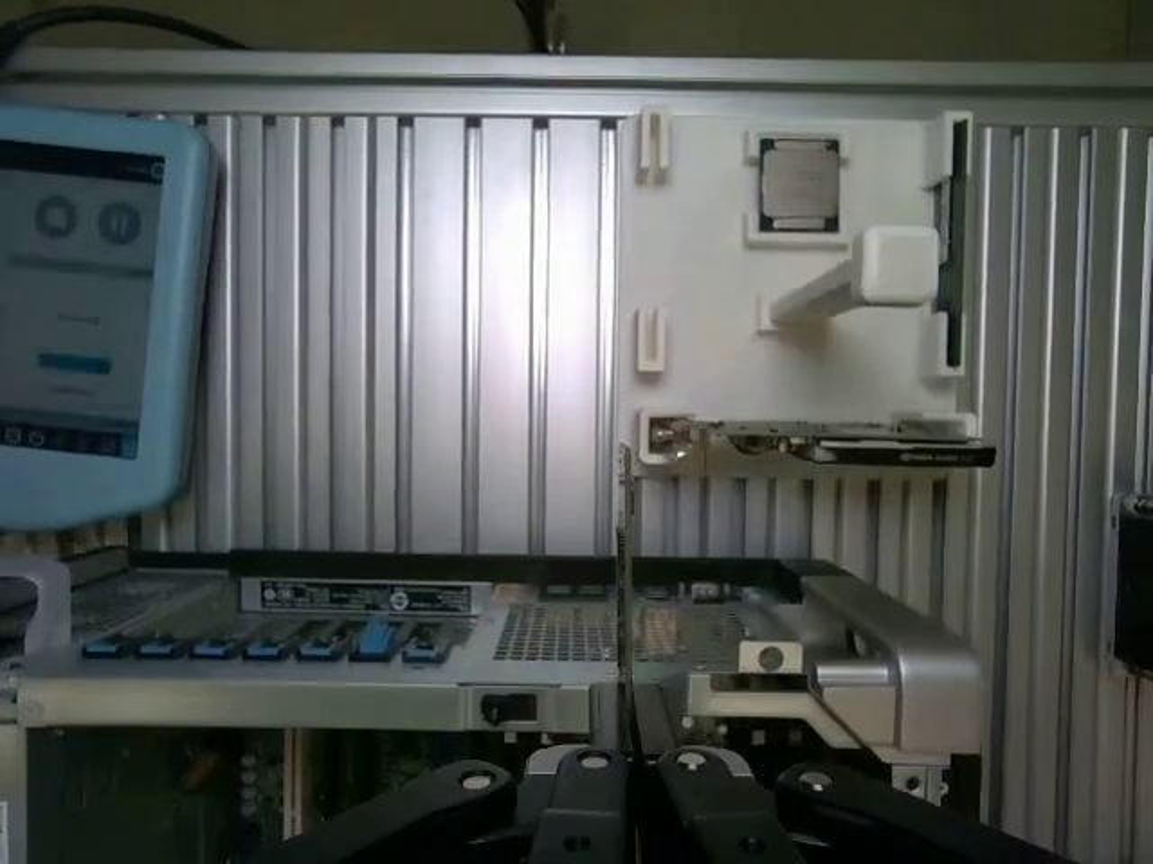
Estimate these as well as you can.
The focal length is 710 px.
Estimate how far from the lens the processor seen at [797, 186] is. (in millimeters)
About 391 mm.
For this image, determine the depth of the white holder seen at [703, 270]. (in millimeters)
Depth: 405 mm.
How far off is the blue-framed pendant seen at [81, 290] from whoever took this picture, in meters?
Roughly 0.38 m.
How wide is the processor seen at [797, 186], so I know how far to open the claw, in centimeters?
Around 4 cm across.
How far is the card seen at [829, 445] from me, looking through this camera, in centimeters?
I'd estimate 34 cm.
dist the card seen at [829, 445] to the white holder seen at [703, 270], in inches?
Just about 5 in.
